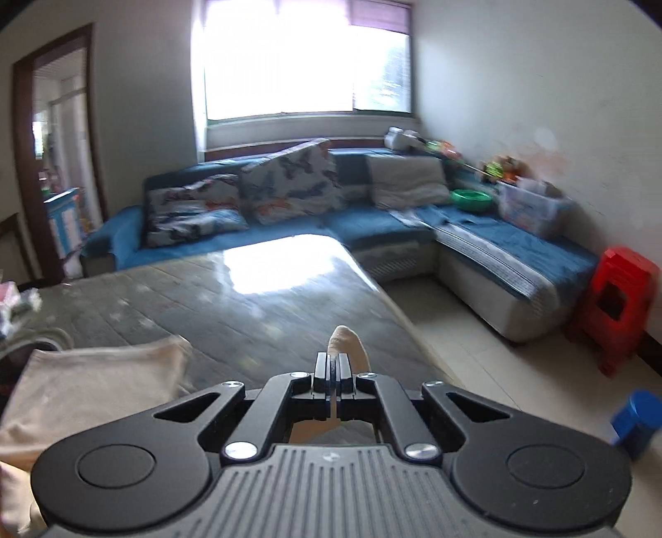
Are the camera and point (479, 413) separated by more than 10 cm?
no
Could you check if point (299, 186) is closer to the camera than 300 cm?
yes
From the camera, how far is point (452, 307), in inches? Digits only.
64.9
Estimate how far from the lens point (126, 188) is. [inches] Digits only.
70.7
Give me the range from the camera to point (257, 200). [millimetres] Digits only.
1915
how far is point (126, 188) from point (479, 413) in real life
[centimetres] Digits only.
242.4
